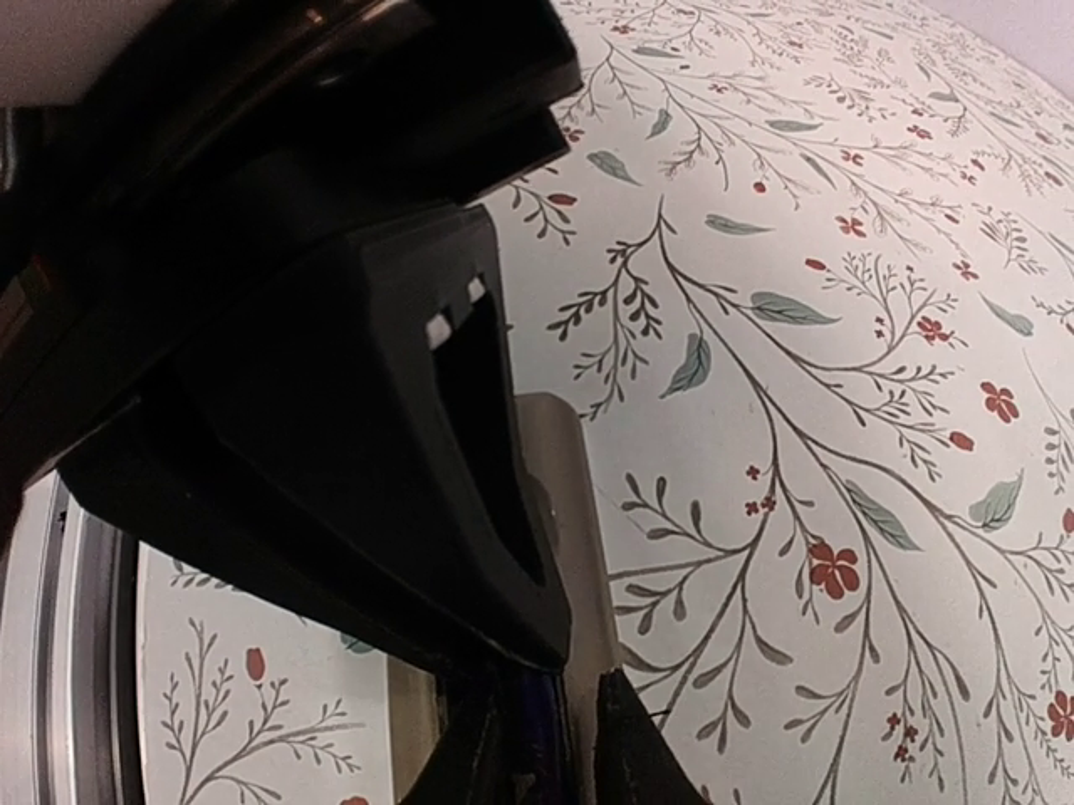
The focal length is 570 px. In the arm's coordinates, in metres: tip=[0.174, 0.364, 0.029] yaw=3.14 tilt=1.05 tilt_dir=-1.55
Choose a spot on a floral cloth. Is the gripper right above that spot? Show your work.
Floral cloth: pixel (789, 269)
Going straight down, the gripper lands at: (552, 702)
Offset right in the picture ≈ 0.090 m
Offset up in the picture ≈ 0.134 m
Picture right, in the arm's axes = (cos(yaw), sin(yaw)) = (cos(3.14), sin(3.14)) = (-1.000, 0.002)
Picture up, in the arm's axes = (-sin(yaw), cos(yaw)) = (-0.002, -1.000)
Move = offset right * picture right + offset up * picture up = 0.090 * (-1.000, 0.002) + 0.134 * (-0.002, -1.000) = (-0.090, -0.134) m
Target = tip + move = (0.174, 0.364) + (-0.090, -0.134) = (0.084, 0.230) m
Length of the move = sqrt((-0.090)^2 + (-0.134)^2) = 0.161 m
Lined up (within 0.02 m)? 0.161 >= 0.02, so no
